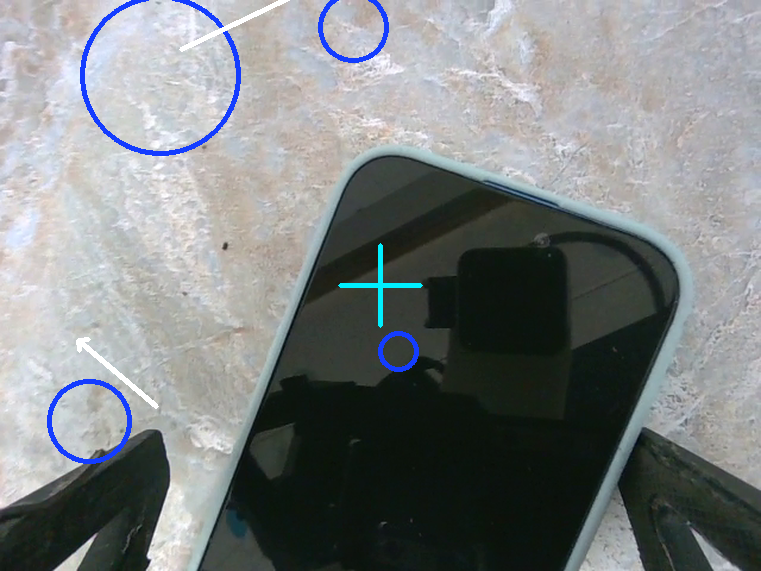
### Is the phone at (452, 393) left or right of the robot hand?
Right, I think.

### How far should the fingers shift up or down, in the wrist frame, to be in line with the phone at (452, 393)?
Should be 1.0 cm up.

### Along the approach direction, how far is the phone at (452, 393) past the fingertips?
Roughly 0.8 cm.

